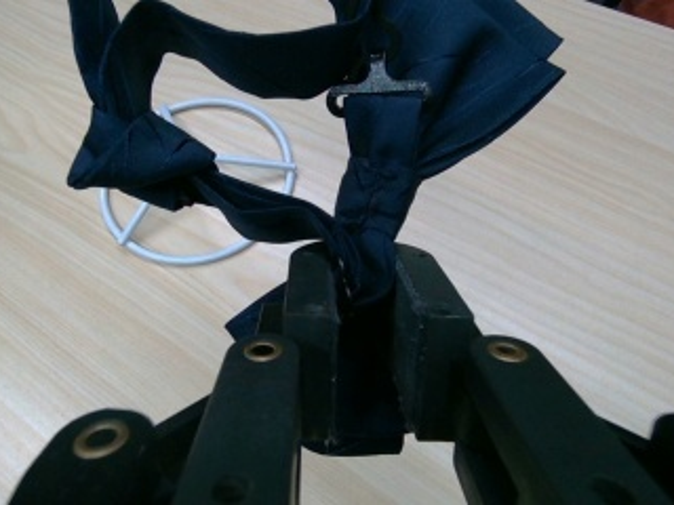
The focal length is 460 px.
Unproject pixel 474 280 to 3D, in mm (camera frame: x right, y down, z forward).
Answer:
(83, 17, 282)

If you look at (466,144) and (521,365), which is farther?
(466,144)

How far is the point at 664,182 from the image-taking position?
12.22 inches

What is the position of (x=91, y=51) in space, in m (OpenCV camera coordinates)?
(-0.049, -0.040, 0.089)

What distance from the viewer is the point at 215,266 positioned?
0.949 ft

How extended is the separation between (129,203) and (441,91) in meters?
0.27

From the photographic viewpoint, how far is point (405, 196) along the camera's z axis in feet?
0.31

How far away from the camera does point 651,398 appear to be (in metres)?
0.25

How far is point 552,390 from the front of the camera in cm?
6.4

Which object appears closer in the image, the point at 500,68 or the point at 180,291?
the point at 500,68

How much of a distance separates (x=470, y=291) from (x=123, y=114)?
0.757ft

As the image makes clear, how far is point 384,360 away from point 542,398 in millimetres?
39

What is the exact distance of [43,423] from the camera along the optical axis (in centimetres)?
24.9

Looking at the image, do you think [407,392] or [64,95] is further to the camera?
[64,95]

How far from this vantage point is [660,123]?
0.33 meters

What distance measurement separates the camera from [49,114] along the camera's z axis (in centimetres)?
34.7

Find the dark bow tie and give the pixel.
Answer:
[335,135]

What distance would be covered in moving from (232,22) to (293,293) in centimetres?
37.7
